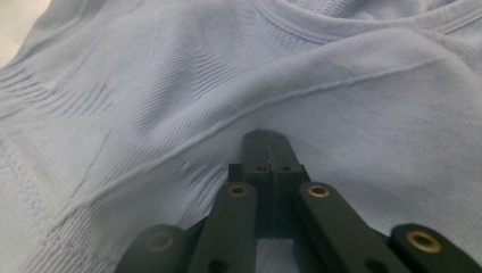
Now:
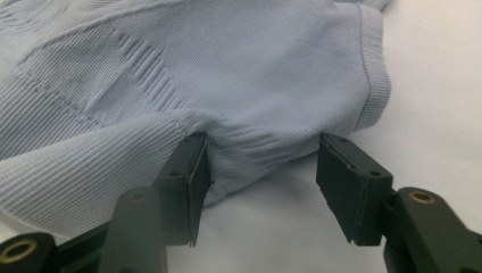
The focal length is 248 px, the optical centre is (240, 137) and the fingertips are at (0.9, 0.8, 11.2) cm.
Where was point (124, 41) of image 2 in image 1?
[193, 170]
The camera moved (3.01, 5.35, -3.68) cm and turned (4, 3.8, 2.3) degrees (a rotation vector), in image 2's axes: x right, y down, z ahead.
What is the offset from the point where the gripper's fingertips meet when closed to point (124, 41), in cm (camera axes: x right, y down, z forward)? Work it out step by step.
Same point in image 1: (193, 170)
Lens distortion: small
Without the rotation = (193, 170) rotated by (-4, -3.8, -2.3) degrees = (177, 191)
Disparity in y = 191 - 41 = 150 px
Pixels from centre = 191 - 137 = 54 px
Depth = (focal length · move down - pixels from centre · move ahead) / disparity = (248 · 5.35 - 54 · (-3.68)) / 150 = (1326.8 - (-198.72)) / 150 = 1525.52 / 150 = 10.2 cm
Right of the camera = (x - centre x) · depth / focal length = (124 - 240) · 10.2 / 248 = -4.8 cm
Down from the camera = (y - centre y) · depth / focal length = (41 - 137) · 10.2 / 248 = -3.9 cm
From the fingertips = (right, down, depth) - fingertips = (-4.8, -3.9, 10.2) - (0.9, 0.8, 11.2) = (-5.7, -4.7, -1.0) cm
Between the fingers? no
